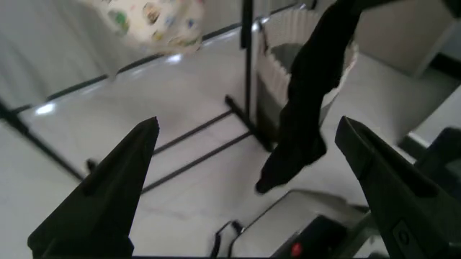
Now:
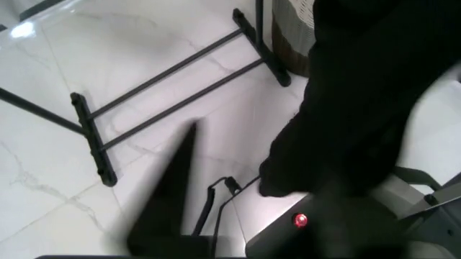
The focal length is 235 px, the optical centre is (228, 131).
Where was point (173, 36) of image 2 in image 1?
[177, 114]
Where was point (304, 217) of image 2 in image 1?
[298, 248]
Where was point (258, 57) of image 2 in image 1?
[247, 130]
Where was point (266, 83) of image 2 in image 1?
[253, 150]
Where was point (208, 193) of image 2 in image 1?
[215, 239]
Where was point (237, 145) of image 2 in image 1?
[234, 202]
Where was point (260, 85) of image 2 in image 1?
[249, 153]
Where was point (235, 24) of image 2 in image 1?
[227, 106]
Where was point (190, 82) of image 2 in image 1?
[192, 150]
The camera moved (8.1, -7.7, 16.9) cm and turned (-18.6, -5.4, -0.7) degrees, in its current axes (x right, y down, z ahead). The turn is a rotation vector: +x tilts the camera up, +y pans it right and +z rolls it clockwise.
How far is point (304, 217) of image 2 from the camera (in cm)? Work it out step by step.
Same point in image 1: (298, 248)
Lens distortion: small
Without the rotation = (298, 248) rotated by (18.6, 5.4, 0.7) degrees = (314, 166)
Parallax in y = 166 - 217 = -51 px
Pixels from centre = 166 - 131 = 35 px
Depth = (focal length * move down - pixels from centre * move ahead) / parallax = (235 * (-7.7) - 35 * 16.9) / (-51) = (-1809.5 - 591.5) / (-51) = -2401 / (-51) = 47.1 cm
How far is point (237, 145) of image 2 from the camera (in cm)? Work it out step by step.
Same point in image 1: (234, 202)
Lens distortion: small
Without the rotation = (234, 202) rotated by (18.6, 5.4, 0.7) degrees = (255, 124)
Parallax in y = 124 - 145 = -21 px
Pixels from centre = 124 - 131 = -7 px
Depth = (focal length * move down - pixels from centre * move ahead) / parallax = (235 * (-7.7) - (-7) * 16.9) / (-21) = (-1809.5 - (-118.3)) / (-21) = -1691.2 / (-21) = 80.5 cm
